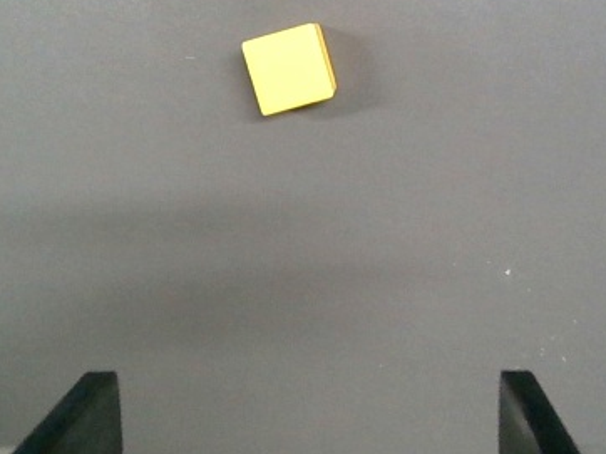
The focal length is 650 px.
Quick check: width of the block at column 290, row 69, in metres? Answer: About 0.055 m.
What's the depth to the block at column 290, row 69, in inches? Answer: Its depth is about 16.7 in.
